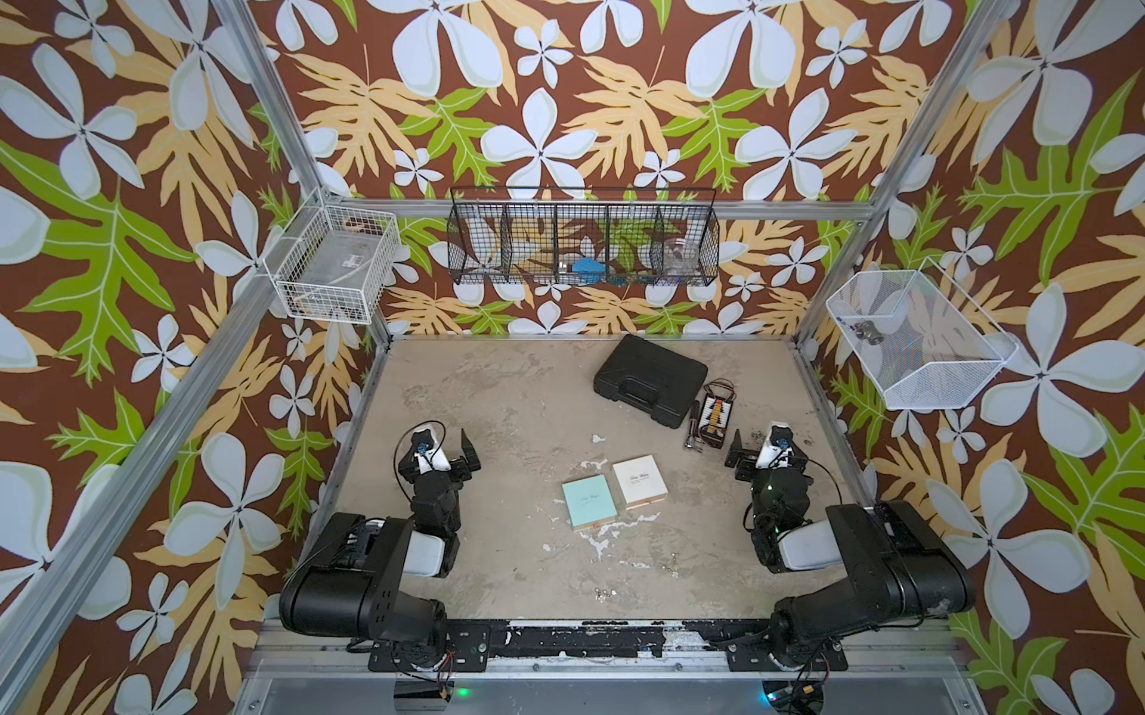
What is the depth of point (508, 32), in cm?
71.8
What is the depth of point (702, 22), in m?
0.71
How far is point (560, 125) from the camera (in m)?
0.84
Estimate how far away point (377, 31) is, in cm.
72.2
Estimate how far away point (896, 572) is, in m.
0.45
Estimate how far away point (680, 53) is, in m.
0.74
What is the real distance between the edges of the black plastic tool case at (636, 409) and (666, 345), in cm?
19.4
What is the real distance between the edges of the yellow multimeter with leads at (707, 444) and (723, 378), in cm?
20.5
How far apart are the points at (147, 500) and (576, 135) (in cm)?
86.7
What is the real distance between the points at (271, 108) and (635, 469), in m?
0.97
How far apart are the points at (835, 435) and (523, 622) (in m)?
0.85
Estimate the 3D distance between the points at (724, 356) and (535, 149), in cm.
71.0
